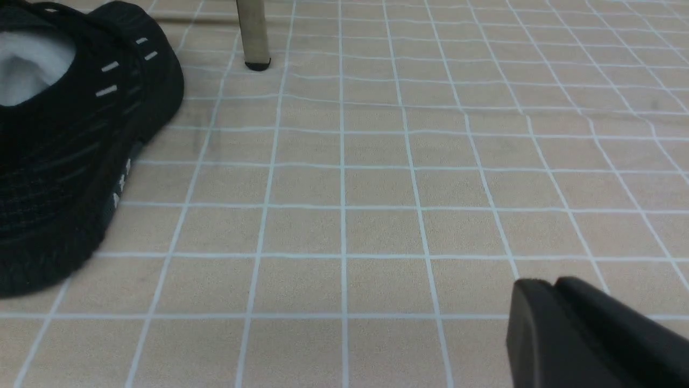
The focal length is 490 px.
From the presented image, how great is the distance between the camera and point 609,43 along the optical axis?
506 millimetres

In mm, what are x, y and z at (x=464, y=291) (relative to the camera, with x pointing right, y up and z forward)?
(66, -51, 268)

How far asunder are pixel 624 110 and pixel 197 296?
371 mm

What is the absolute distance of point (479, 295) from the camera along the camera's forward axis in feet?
0.878

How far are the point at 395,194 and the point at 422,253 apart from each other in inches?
2.04

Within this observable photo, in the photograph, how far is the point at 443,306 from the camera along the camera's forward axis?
0.857 feet

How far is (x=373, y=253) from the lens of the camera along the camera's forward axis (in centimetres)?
28.6

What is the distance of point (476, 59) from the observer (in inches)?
18.67

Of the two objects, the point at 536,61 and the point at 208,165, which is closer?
the point at 208,165

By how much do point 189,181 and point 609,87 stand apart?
371mm

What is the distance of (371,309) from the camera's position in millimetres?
258

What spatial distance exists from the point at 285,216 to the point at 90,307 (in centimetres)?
11.6

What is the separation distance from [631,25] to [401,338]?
49.1 centimetres

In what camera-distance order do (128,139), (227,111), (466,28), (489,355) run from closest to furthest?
(489,355) → (128,139) → (227,111) → (466,28)

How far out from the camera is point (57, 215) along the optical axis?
251 millimetres

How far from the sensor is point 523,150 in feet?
1.197

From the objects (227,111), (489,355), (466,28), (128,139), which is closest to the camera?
(489,355)

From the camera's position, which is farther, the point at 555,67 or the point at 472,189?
the point at 555,67

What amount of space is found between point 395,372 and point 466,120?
0.229 m

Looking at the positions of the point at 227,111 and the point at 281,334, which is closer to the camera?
the point at 281,334

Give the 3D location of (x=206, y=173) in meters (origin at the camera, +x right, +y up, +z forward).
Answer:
(-0.093, 0.017, 0.330)

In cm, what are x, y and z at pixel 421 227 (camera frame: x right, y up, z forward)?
(4.8, -1.8, 30.3)

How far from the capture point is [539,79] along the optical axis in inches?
17.56
